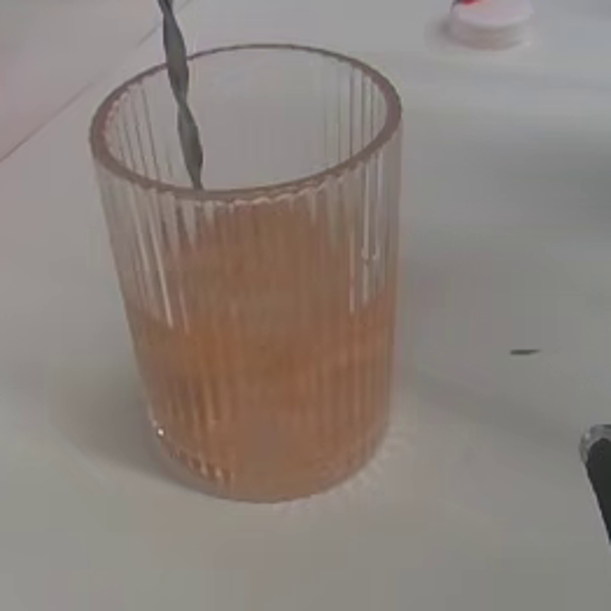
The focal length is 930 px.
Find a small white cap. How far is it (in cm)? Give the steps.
Location: (490, 17)
Opposite edges: (446, 14), (522, 26)
Size in the image = √((522 - 446)² + (26 - 14)²) = 77 px
True size ≈ 3.3 cm
Depth = focal length · true size / size in the image = 930 · 3.3 / 77 = 39.9 cm
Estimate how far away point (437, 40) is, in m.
0.408
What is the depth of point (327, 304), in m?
0.210
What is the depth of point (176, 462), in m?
0.252
